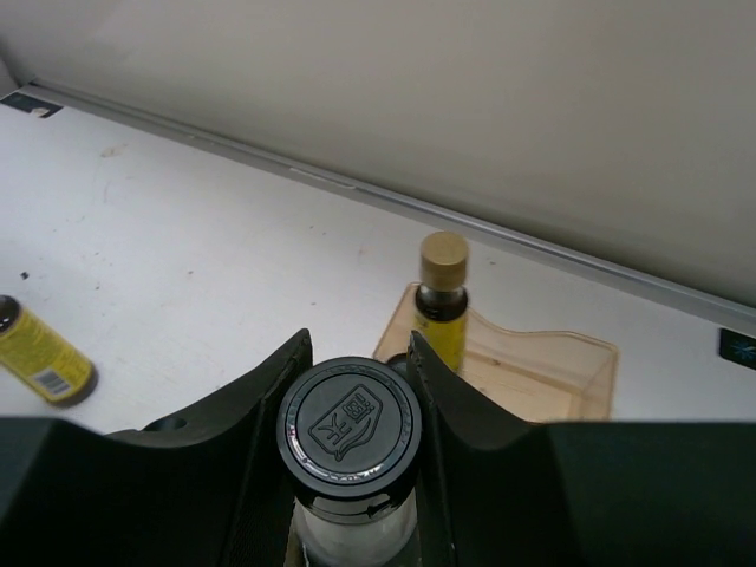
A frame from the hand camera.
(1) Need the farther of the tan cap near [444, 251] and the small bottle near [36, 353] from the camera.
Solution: The small bottle
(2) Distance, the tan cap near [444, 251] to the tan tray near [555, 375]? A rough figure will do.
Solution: 0.18 metres
